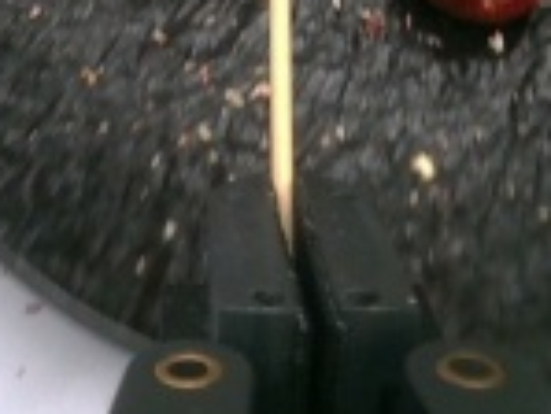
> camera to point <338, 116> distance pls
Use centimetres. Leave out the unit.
16.1
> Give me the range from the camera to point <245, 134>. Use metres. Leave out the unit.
0.156
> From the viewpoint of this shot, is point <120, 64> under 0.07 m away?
Nope
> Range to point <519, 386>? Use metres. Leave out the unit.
0.071
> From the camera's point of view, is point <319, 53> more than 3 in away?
Yep
